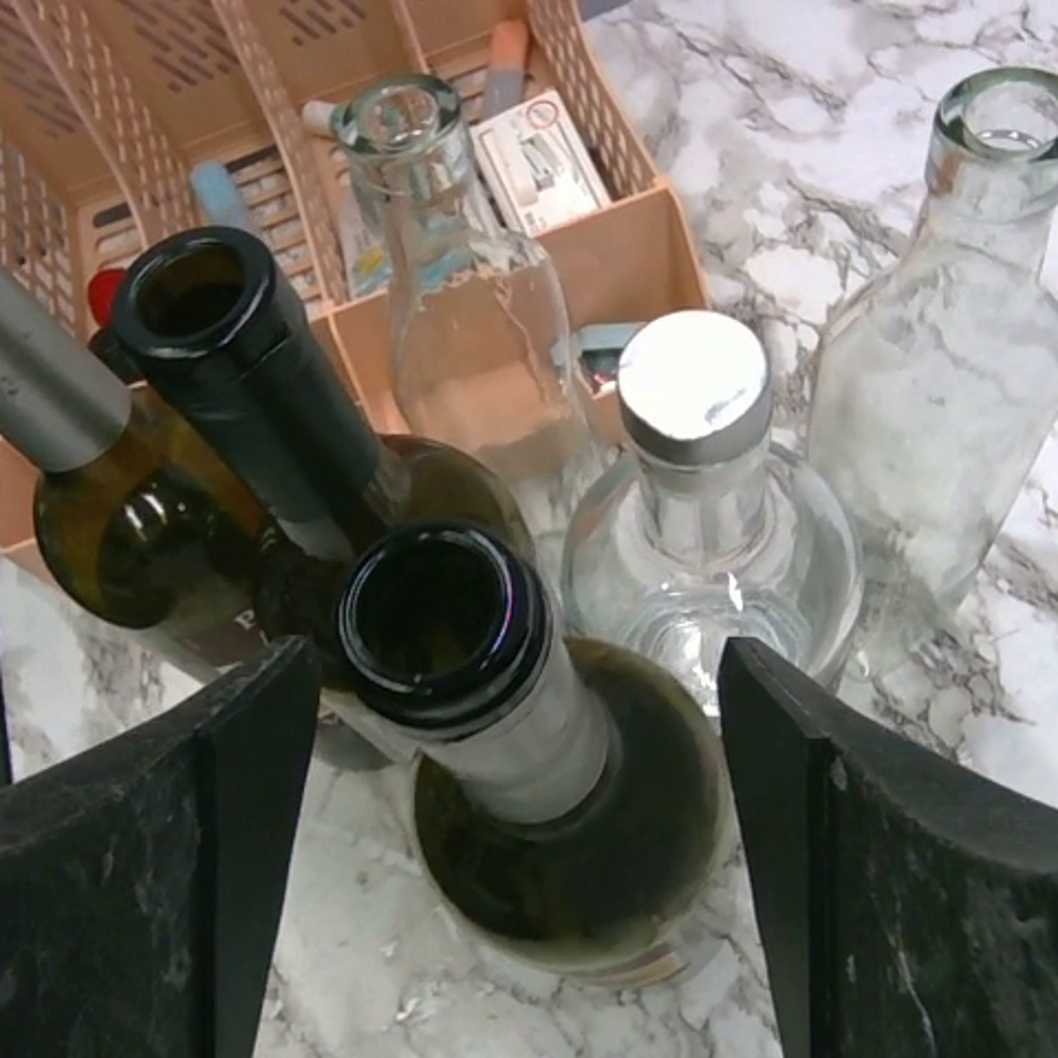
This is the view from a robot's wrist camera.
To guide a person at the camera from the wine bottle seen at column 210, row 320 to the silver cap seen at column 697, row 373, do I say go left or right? Right
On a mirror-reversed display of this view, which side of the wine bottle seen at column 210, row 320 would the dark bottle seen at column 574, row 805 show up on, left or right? Left
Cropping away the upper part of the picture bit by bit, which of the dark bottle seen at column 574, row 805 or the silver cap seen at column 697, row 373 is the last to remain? The dark bottle
